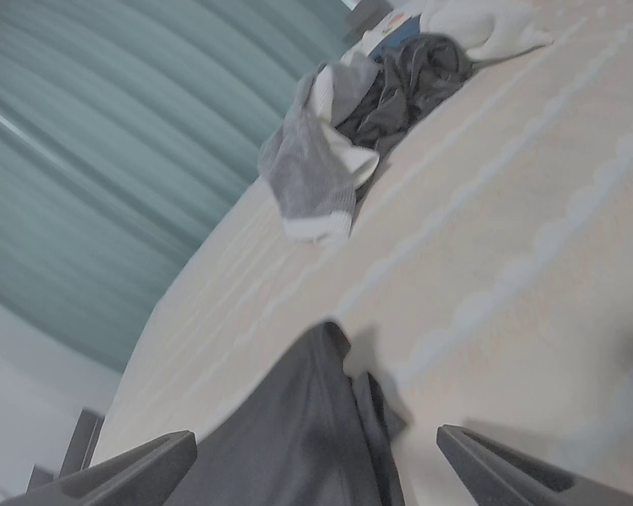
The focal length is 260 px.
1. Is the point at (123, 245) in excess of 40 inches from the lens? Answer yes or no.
Yes
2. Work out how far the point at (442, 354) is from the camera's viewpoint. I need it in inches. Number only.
4.5
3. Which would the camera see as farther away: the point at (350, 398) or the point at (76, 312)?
point at (76, 312)
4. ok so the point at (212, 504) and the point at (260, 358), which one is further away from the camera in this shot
point at (260, 358)
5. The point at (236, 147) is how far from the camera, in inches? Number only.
55.5
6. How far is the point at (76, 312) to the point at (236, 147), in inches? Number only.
71.9
